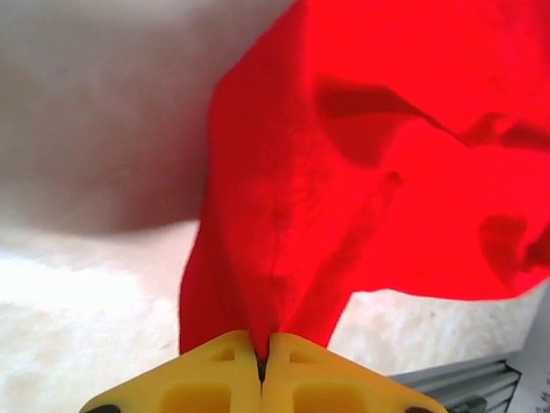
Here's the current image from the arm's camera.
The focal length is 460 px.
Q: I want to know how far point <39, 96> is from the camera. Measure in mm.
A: It's about 107 mm away.
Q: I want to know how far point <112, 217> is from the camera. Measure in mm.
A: It's about 132 mm away.
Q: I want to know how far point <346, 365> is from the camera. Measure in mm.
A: It's about 78 mm away.
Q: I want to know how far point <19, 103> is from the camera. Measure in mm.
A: It's about 104 mm away.
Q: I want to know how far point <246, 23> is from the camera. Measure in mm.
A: It's about 145 mm away.
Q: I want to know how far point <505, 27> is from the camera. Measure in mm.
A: It's about 249 mm away.
